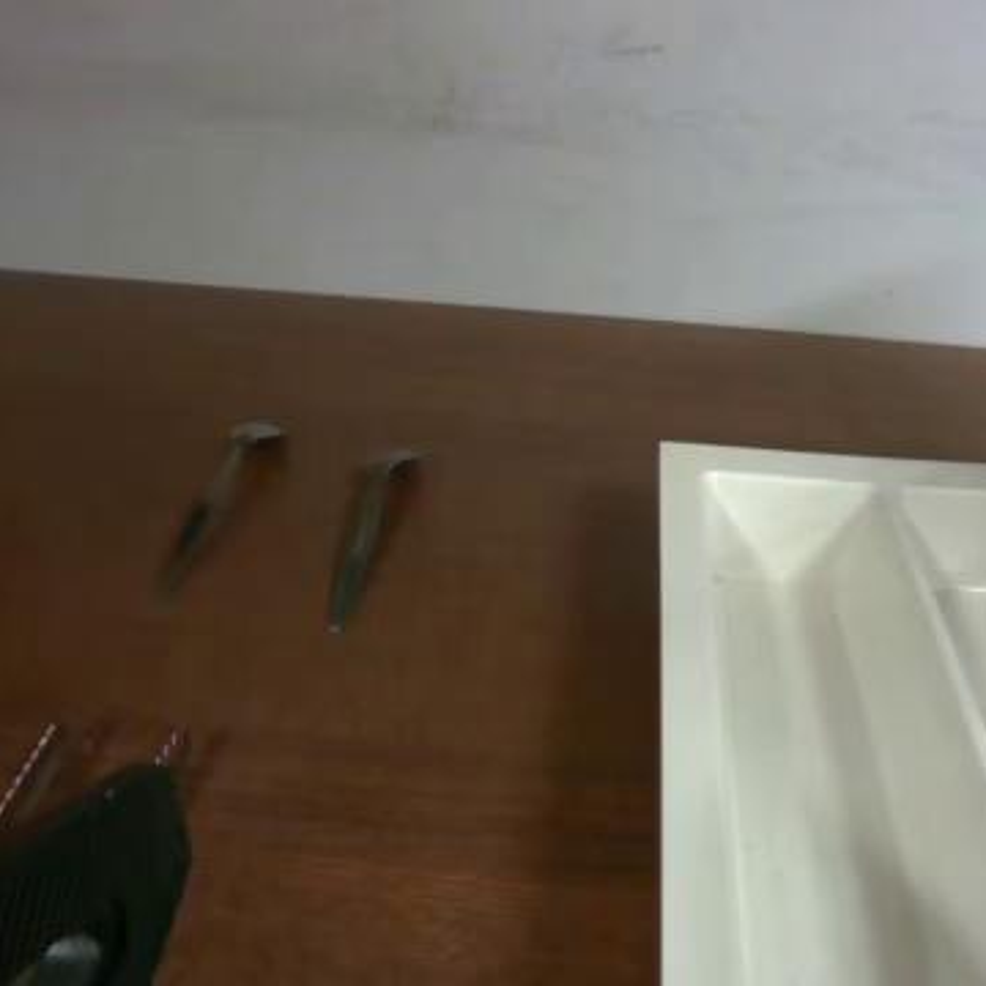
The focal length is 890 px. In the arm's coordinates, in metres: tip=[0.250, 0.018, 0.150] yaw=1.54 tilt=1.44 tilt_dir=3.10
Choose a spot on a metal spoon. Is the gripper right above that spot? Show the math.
Metal spoon: pixel (258, 434)
Spot straight below the gripper: below the picture
Offset right in the picture ≈ -0.173 m
Offset up in the picture ≈ 0.339 m
Picture right, in the arm's axes = (cos(yaw), sin(yaw)) = (cos(1.54), sin(1.54)) = (0.031, 1.000)
Picture up, in the arm's axes = (-sin(yaw), cos(yaw)) = (-1.000, 0.031)
Move = offset right * picture right + offset up * picture up = -0.173 * (0.031, 1.000) + 0.339 * (-1.000, 0.031) = (-0.344, -0.162) m
New position = tip + move = (0.250, 0.018) + (-0.344, -0.162) = (-0.094, -0.144) m
Distance to move = sqrt((-0.344)^2 + (-0.162)^2) = 0.380 m
Lined up (within 0.02 m)? 0.380 >= 0.02, so no
